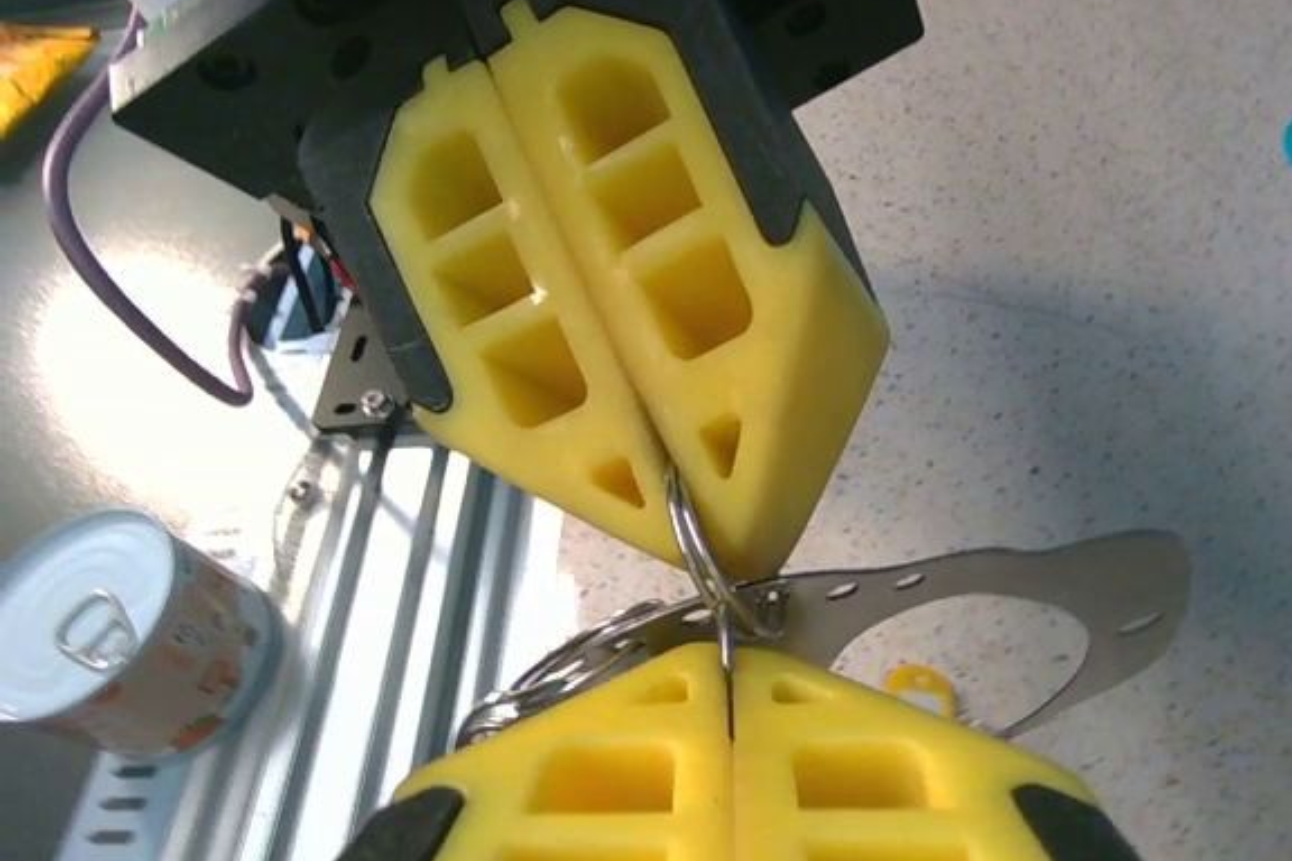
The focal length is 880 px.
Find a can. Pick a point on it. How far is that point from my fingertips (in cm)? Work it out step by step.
Where the fingertips would meet: pixel (734, 693), depth ≈ 9.3 cm
Can: pixel (142, 649), depth ≈ 28.4 cm
Forward = object depth - fingertip depth = 28.4 - 9.3 = 19.1 cm
Right of the fingertips ≈ -19.1 cm
Down from the fingertips ≈ 5.7 cm
Total distance = sqrt(forward^2 + right^2 + down^2) = sqrt(19.1^2 + (-19.1)^2 + 5.7^2) = 27.6 cm
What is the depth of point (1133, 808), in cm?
27.1
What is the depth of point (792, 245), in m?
0.09
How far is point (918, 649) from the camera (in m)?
0.31
